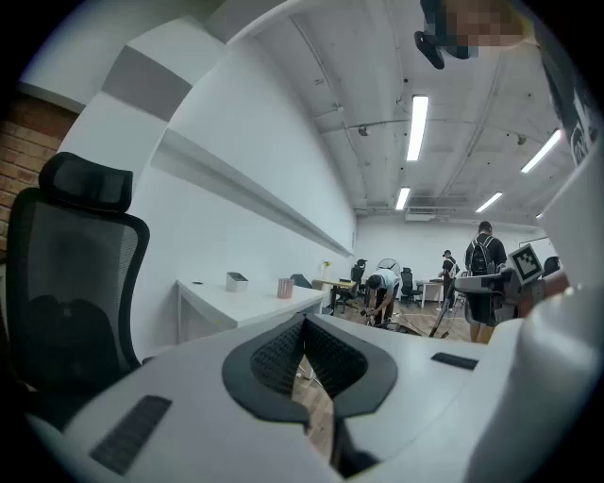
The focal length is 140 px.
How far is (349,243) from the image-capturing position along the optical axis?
4.453m

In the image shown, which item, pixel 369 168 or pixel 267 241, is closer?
pixel 267 241

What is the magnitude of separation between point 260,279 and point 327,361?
51.10 inches

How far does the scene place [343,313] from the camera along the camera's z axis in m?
2.865

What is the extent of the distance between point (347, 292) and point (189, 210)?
3195mm

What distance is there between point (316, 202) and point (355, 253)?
13.158 feet

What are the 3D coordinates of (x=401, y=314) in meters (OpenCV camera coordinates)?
(2.523, 1.879, 2.979)

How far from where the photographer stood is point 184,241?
2.287ft

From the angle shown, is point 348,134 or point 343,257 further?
point 343,257

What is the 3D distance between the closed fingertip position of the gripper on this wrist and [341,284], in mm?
2158

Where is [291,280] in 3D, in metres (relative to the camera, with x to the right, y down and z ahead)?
(-0.063, 0.211, 0.744)

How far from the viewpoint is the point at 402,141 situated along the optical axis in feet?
7.177

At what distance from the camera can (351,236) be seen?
468.4cm

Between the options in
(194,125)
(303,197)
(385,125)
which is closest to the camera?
(194,125)

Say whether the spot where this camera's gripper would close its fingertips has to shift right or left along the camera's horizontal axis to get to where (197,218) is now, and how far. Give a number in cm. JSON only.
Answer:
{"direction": "left", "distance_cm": 66.4}

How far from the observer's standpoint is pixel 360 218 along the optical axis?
5.596 meters

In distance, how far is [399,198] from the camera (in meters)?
3.456

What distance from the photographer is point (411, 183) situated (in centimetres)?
338.1

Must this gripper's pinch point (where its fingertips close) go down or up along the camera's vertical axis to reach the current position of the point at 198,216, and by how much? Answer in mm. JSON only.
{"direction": "up", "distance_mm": 210}

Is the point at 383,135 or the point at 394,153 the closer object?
the point at 383,135

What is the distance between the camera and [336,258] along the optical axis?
370.7 cm

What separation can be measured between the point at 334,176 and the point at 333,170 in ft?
0.465

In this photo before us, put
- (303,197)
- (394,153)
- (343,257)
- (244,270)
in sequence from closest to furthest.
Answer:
(244,270) < (303,197) < (394,153) < (343,257)

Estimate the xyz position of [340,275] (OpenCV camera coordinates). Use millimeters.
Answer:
(1121, 1042, 4134)

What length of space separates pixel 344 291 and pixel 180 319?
9.988 ft

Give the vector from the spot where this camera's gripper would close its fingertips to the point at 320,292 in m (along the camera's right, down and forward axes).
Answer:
(0.121, 0.329, 0.903)

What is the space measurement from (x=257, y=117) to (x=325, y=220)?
5.711 feet
